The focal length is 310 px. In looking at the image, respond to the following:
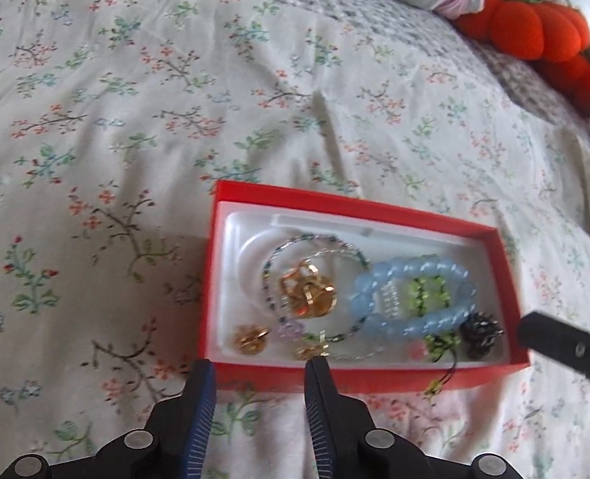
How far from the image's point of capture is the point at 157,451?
67 millimetres

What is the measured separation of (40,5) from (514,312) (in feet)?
1.72

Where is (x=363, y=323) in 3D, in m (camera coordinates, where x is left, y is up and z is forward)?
(-0.035, -0.041, 0.178)

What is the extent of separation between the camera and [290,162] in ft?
0.90

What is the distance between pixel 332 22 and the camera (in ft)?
1.22

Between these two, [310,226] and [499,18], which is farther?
[499,18]

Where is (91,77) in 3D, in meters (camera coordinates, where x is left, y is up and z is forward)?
(0.187, 0.159, 0.286)

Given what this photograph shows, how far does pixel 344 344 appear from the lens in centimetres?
17.2

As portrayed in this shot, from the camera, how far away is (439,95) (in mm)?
400

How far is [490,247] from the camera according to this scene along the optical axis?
0.22 meters

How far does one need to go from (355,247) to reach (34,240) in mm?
189

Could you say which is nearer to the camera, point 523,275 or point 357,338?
point 357,338

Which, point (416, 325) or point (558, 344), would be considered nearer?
point (558, 344)

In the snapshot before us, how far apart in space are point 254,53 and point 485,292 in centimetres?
30.1

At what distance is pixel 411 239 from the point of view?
8.30 inches

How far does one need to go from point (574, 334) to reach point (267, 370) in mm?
135

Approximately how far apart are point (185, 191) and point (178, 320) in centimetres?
8.7

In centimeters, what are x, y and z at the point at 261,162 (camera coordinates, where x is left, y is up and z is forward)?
(2.4, 5.7, 26.5)

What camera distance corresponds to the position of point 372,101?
0.38 metres

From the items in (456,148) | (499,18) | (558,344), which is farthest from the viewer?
(499,18)

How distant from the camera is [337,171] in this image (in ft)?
0.92

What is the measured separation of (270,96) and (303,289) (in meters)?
0.23

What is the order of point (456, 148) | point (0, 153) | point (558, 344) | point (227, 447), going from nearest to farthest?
1. point (558, 344)
2. point (227, 447)
3. point (0, 153)
4. point (456, 148)
